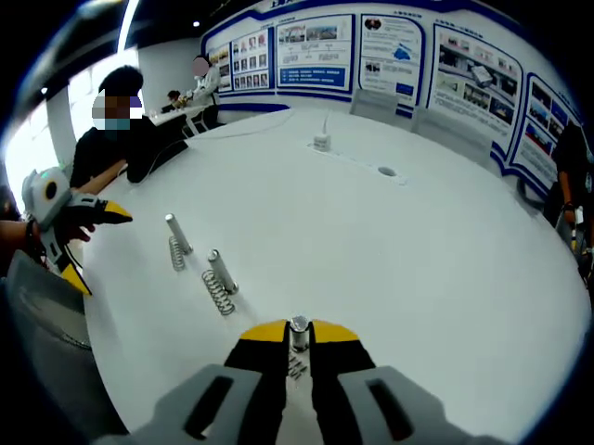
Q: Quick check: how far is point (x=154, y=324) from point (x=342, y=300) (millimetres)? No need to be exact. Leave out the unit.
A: 203
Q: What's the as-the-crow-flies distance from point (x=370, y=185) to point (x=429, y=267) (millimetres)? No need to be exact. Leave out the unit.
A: 186
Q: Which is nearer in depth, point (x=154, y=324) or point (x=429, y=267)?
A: point (x=154, y=324)
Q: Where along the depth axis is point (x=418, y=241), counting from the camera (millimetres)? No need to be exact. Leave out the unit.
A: 238
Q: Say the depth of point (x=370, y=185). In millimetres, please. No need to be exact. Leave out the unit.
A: 337
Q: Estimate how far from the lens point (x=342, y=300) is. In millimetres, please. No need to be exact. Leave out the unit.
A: 181
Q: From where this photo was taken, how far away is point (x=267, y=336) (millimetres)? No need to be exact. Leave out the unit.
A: 81
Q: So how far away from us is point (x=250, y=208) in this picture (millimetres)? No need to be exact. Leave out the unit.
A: 286
